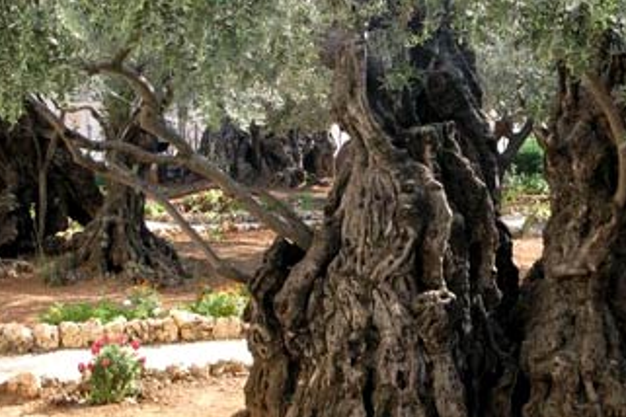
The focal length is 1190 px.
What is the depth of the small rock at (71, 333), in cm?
1133.6
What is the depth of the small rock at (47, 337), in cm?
1125.8
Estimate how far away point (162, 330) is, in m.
11.602
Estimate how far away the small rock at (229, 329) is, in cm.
1181.2
